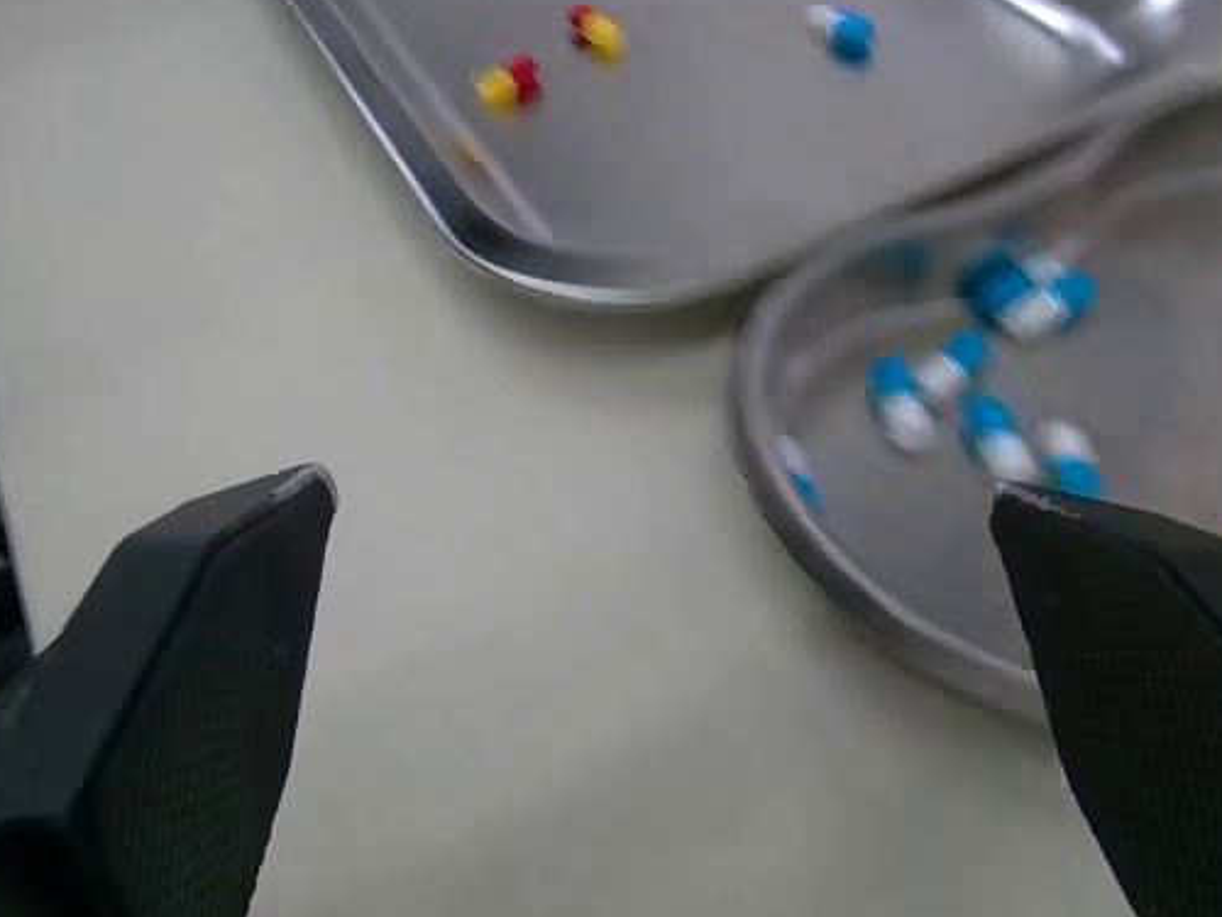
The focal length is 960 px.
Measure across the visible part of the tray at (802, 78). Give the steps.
Actual span ≈ 19.6 cm
Opposite edges: (343, 78), (1191, 78)
Span in pixels = 1191 - 343 = 848 px
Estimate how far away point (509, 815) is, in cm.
14.7
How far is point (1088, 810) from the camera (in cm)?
8.4
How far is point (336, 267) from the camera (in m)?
0.226
